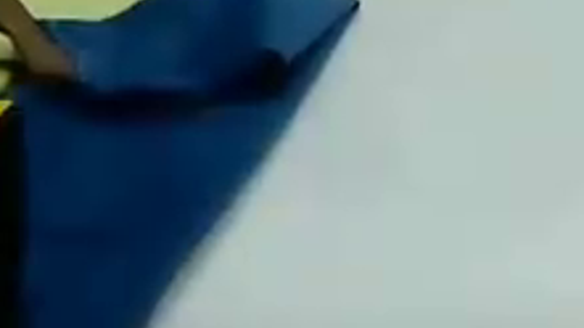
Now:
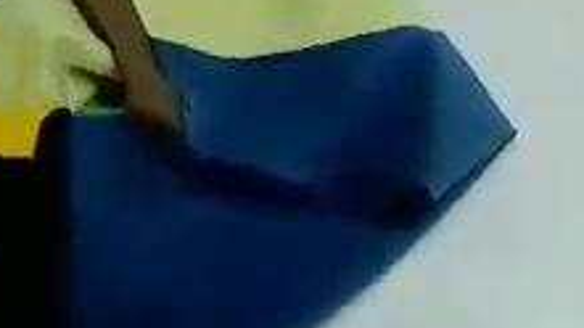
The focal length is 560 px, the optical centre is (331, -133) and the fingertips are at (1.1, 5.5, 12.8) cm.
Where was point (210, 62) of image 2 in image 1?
[93, 26]
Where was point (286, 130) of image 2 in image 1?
[161, 52]
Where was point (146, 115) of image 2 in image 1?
[48, 76]
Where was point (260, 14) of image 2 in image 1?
out of view
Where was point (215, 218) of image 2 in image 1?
[125, 135]
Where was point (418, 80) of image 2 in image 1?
out of view
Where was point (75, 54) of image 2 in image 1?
out of view
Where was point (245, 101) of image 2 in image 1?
[124, 42]
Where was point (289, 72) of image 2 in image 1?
[151, 9]
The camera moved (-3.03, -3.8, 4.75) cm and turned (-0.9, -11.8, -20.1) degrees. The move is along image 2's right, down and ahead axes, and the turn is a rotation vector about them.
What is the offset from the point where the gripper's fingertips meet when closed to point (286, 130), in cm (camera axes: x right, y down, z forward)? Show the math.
Same point in image 1: (161, 52)
Lens distortion: too large to triangulate
Depth: about 17.2 cm
Right of the camera: about -1.5 cm
Down from the camera: about 8.8 cm
From the fingertips = (right, down, depth) - fingertips = (-1.5, 8.8, 17.2) - (1.1, 5.5, 12.8) = (-2.6, 3.3, 4.4) cm
Would the fingertips close on that exact spot? no
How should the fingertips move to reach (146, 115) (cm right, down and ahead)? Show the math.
Same point in image 1: (48, 76)
Lens distortion: too large to triangulate
Depth: about 15.8 cm
Right of the camera: about -5.8 cm
Down from the camera: about 7.8 cm
From the fingertips = (right, down, depth) - fingertips = (-5.8, 7.8, 15.8) - (1.1, 5.5, 12.8) = (-6.9, 2.3, 3.0) cm
Would the fingertips close on that exact spot? no
